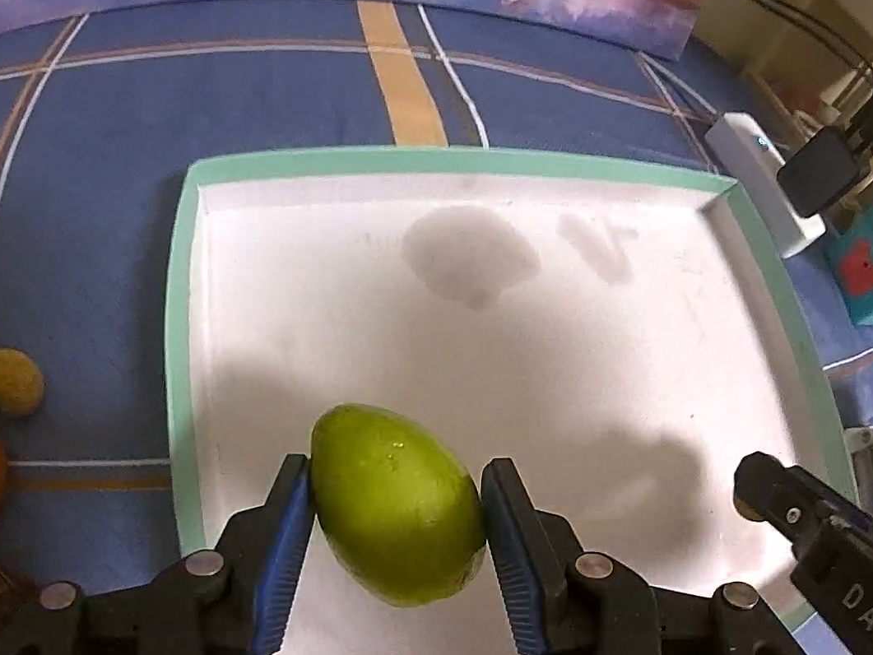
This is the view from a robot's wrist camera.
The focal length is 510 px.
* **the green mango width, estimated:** 1.4 inches
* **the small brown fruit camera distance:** 5.3 inches
